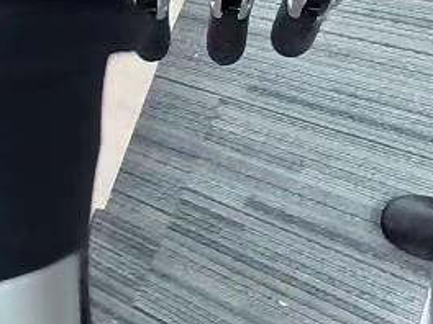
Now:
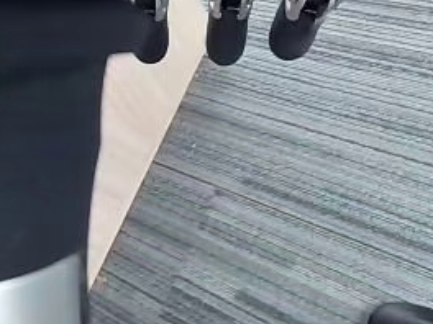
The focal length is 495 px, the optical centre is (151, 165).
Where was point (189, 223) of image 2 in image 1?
[194, 134]
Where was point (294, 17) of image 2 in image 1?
on the gripper
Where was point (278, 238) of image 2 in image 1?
[285, 143]
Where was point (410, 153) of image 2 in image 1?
[422, 46]
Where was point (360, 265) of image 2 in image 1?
[369, 163]
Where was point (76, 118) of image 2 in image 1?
on the gripper
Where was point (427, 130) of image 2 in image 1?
out of view
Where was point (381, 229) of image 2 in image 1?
[391, 125]
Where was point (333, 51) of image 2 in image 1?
out of view
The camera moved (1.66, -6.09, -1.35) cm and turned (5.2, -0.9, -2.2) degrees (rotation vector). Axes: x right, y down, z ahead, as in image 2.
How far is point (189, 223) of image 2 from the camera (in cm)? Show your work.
In image 1: (194, 134)
Lens distortion: small
With the camera's turn undone = (194, 134) rotated by (-5.2, 0.9, 2.2) degrees = (202, 181)
Parallax in y = 181 - 223 = -42 px
Pixels from centre = 181 - 165 = 16 px
Depth = (focal length * move down - pixels from centre * move ahead) / parallax = (495 * (-6.09) - 16 * (-1.35)) / (-42) = (-3014.55 - (-21.6)) / (-42) = -2992.95 / (-42) = 71.3 cm
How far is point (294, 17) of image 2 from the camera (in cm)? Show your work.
In image 1: it moves with the camera, so can't triangulate
Depth ~ 17.2 cm
